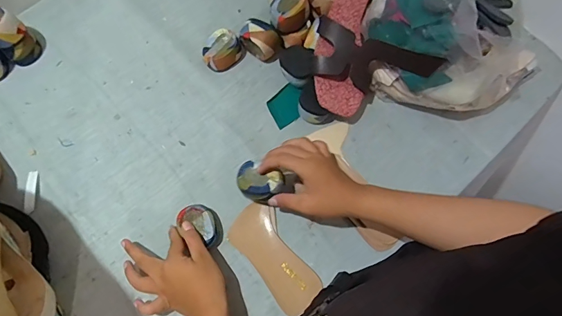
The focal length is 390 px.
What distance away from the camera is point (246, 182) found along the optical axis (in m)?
0.497

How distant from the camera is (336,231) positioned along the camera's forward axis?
1.791 feet

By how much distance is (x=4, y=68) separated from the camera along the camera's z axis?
0.578 metres

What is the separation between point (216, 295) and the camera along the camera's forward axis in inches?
17.57

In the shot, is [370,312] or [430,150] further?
[430,150]

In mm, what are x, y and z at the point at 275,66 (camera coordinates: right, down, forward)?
(-10, -144, 619)

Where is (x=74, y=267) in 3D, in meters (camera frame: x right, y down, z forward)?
(-0.281, 0.150, 0.510)

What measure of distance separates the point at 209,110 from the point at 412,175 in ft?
1.052

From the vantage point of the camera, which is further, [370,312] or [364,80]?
[364,80]

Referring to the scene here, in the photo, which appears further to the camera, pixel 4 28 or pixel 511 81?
pixel 511 81

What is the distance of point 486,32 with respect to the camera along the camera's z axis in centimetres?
52.9

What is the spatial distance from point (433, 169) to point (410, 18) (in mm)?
217

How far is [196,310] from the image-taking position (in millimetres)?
438

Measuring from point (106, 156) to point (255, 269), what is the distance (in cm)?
27.3

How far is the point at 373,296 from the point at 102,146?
0.444 metres

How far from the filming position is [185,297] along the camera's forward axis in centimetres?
44.6

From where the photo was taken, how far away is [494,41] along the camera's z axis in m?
0.532

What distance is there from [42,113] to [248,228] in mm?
358

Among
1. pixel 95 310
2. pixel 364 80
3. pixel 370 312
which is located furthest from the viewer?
pixel 364 80

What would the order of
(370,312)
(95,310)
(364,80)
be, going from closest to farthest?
(370,312) → (95,310) → (364,80)

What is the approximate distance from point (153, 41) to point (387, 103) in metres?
0.383

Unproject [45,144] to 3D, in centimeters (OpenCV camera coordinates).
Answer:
(-34.8, -2.0, 55.7)

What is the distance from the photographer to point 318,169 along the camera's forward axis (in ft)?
1.542
